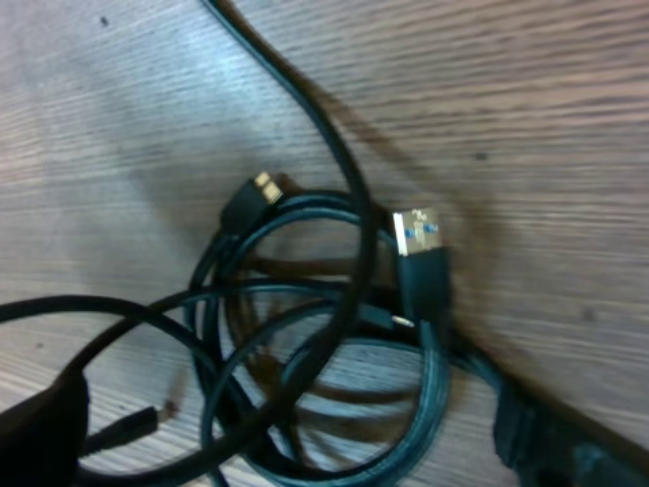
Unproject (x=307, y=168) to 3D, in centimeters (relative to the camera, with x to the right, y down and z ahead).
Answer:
(-0.7, -2.8, 16.2)

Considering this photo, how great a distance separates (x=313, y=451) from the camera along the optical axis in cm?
18.9

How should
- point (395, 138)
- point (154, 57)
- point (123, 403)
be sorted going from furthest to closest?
point (123, 403) → point (154, 57) → point (395, 138)

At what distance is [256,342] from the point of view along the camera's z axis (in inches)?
7.10

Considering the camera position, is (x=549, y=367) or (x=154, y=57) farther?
(x=154, y=57)

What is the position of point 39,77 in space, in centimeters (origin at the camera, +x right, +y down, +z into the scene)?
(-14.9, -8.7, 21.9)

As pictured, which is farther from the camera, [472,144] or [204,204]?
[204,204]

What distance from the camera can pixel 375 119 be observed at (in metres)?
0.148

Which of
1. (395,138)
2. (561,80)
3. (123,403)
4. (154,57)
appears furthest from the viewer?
(123,403)

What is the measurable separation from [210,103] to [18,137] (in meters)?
0.142

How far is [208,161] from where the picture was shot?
18.2 cm

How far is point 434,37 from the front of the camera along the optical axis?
13.5cm

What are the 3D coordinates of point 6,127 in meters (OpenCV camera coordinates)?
(-0.185, -0.067, 0.241)

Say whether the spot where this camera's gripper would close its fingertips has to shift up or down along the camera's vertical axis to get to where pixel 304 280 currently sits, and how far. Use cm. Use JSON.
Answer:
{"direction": "up", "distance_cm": 2.0}

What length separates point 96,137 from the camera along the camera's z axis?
8.22 inches

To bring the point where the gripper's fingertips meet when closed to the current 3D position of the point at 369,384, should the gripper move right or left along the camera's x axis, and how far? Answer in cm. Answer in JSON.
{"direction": "right", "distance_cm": 2.3}

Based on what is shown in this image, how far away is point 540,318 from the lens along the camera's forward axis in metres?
0.139

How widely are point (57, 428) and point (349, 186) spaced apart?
0.109 m

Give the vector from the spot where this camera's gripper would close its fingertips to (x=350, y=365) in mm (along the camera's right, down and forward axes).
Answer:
(16, 13, 77)

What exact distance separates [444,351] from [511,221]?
0.044 meters

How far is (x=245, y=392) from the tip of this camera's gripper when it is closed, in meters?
0.107

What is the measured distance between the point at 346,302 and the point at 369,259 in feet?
0.053

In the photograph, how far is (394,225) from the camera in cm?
12.5

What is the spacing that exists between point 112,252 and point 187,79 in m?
0.100

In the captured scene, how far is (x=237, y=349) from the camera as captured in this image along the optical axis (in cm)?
18.1

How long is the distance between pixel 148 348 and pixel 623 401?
20.2 cm

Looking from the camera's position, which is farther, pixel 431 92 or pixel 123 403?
pixel 123 403
